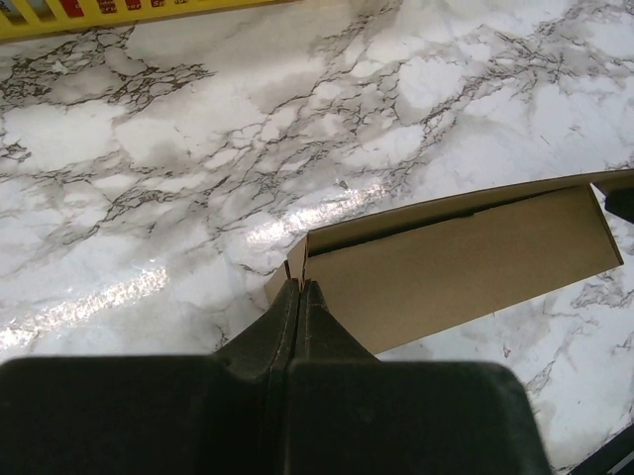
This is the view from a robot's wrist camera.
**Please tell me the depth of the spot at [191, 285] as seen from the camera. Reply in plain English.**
Measured from the camera, the spot at [191, 285] is 9.5 inches away.

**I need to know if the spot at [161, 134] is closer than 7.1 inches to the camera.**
no

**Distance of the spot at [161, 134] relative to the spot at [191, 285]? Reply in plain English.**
The direct distance between the spot at [191, 285] and the spot at [161, 134] works out to 3.9 inches.

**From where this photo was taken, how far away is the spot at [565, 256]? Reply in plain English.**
From the lens, the spot at [565, 256] is about 7.7 inches away.

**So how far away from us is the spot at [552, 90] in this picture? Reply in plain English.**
Along the camera's viewing axis, the spot at [552, 90] is 14.0 inches out.

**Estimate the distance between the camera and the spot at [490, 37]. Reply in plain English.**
As far as I can tell, the spot at [490, 37] is 13.5 inches from the camera.

